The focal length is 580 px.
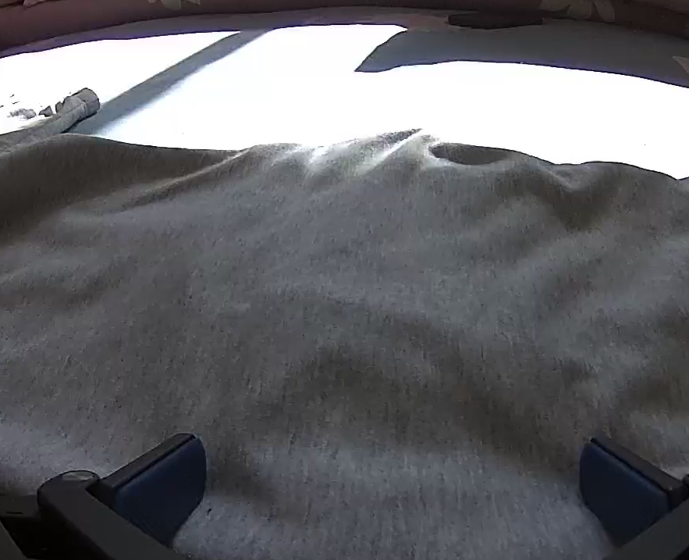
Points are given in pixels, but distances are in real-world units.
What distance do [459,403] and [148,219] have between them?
187 millimetres

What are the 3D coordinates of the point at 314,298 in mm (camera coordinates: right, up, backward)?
(-10, -6, -202)

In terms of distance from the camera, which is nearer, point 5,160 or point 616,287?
point 616,287

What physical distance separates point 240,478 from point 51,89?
0.613 metres

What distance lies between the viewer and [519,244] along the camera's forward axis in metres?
0.232

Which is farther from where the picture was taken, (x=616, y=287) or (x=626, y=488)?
(x=616, y=287)

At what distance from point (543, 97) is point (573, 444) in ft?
1.172

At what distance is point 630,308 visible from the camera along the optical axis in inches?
7.40

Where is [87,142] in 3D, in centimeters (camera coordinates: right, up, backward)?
(-15.6, 8.3, -32.1)

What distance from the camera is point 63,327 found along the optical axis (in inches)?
8.36

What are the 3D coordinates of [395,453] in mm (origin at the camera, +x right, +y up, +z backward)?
(13, -45, -146)

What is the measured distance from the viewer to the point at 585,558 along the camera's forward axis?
0.106m

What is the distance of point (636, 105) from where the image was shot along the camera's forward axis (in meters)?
0.415

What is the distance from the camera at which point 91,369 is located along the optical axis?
19.0cm

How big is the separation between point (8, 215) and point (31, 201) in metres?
0.016

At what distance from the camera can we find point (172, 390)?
6.88 inches

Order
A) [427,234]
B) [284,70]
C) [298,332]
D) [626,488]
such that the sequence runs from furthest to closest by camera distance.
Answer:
[284,70], [427,234], [298,332], [626,488]

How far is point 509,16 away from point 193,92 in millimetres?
541

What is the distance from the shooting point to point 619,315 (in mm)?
185

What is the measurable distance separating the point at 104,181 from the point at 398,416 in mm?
248

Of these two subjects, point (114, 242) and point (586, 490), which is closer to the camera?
point (586, 490)

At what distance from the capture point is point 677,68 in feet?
1.792

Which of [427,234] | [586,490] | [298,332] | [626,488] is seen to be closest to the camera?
[626,488]
